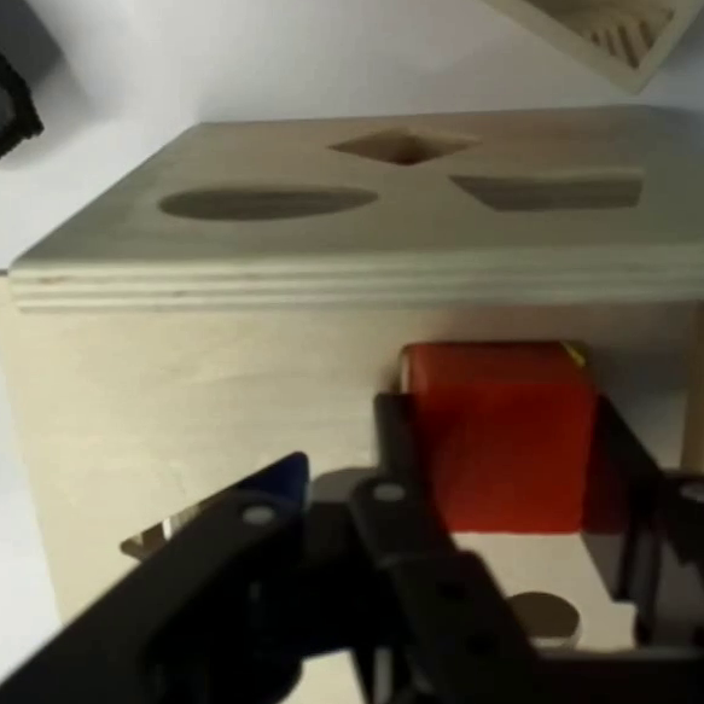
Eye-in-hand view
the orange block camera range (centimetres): 16
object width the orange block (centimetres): 3
